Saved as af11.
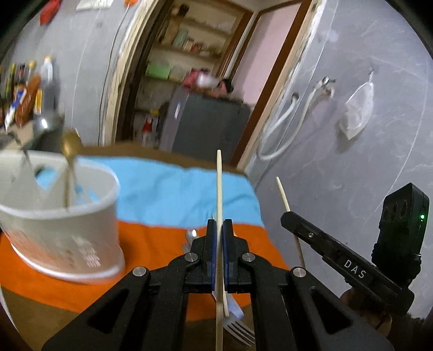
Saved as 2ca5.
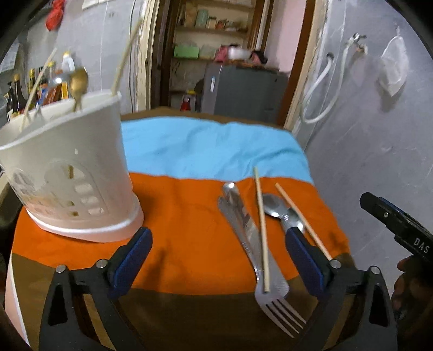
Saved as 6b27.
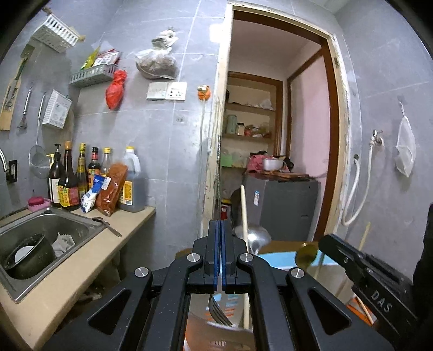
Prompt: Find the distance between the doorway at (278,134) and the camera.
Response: 185.8 cm or so.

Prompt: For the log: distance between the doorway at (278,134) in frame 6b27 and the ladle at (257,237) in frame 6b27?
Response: About 193.2 cm.

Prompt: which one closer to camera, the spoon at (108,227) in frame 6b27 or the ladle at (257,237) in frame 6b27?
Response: The ladle is closest.

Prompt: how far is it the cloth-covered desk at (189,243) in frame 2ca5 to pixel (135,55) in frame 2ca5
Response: About 67.2 cm.

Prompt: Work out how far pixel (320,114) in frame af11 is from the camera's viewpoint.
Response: Around 60.4 cm.

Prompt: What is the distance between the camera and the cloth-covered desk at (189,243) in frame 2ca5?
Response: About 15.7 cm from the camera.

